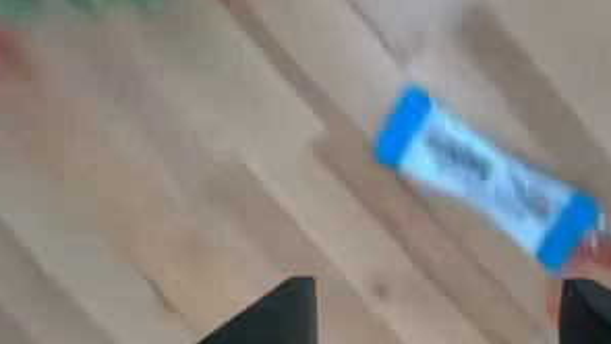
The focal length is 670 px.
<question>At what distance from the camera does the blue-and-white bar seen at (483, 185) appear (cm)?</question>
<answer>27.1 centimetres</answer>
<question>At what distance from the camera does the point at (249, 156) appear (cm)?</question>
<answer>32.1 centimetres</answer>
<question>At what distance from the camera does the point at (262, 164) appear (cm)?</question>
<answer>32.0 centimetres</answer>
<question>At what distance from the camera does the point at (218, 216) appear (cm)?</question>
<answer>33.6 centimetres</answer>
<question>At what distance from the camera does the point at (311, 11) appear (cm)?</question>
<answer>29.0 centimetres</answer>
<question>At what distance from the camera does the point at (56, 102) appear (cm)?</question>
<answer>34.7 centimetres</answer>
